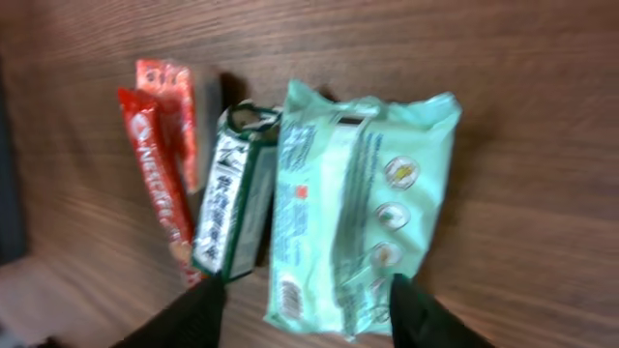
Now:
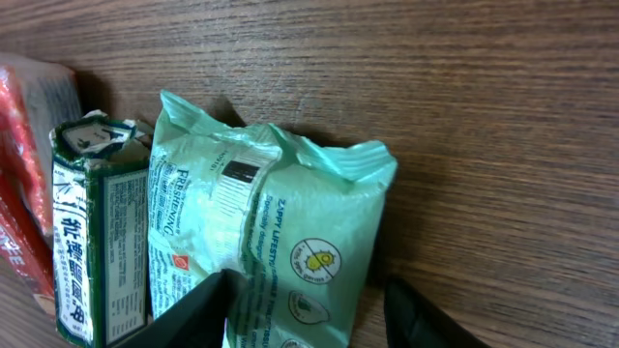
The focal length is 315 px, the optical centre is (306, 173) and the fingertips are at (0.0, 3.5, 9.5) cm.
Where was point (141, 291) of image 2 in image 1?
[257, 241]
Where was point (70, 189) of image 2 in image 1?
[231, 154]
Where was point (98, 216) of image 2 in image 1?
[249, 174]
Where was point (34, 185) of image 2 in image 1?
[189, 154]
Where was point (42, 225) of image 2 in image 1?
[189, 185]
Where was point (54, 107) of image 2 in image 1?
[209, 97]
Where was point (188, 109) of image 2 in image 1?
[307, 91]
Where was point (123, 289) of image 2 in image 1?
[248, 236]
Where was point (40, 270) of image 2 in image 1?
[183, 220]
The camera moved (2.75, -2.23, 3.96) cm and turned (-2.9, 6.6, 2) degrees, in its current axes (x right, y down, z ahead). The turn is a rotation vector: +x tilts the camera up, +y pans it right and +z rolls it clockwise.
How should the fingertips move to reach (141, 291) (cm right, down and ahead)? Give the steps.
In image 1: (257, 241)
Lens distortion: small
Corrected for the turn = (257, 241) rotated by (2.9, -6.6, -2) degrees = (222, 228)
Disparity in x = 222 - 141 = 81 px
Pixels from centre = 222 - 306 = -84 px
Depth = (focal length × move right - pixels from centre × move ahead) / disparity = (315 × 2.75 - (-84) × 3.96) / 81 = (866.25 - (-332.64)) / 81 = 1198.89 / 81 = 14.8 cm
Right of the camera = (x - centre x) × depth / focal length = (141 - 306) × 14.8 / 315 = -7.8 cm
Down from the camera = (y - centre y) × depth / focal length = (291 - 173) × 14.8 / 315 = 5.5 cm
Offset = (right, down, depth) - fingertips = (-7.8, 5.5, 14.8) - (0.0, 3.5, 9.5) = (-7.8, 2.0, 5.3) cm
Between the fingers? no
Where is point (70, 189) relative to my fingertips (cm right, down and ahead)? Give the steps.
In image 1: (231, 154)
Lens distortion: small
Corrected for the turn = (231, 154) rotated by (2.9, -6.6, -2) degrees = (190, 140)
Disparity in x = 190 - 70 = 120 px
Pixels from centre = 190 - 306 = -116 px
Depth = (focal length × move right - pixels from centre × move ahead) / disparity = (315 × 2.75 - (-116) × 3.96) / 120 = (866.25 - (-459.36)) / 120 = 1325.61 / 120 = 11.0 cm
Right of the camera ≈ -8.4 cm
Down from the camera ≈ 0.6 cm
Offset = (right, down, depth) - fingertips = (-8.4, 0.6, 11.0) - (0.0, 3.5, 9.5) = (-8.4, -2.9, 1.5) cm
Between the fingers? no
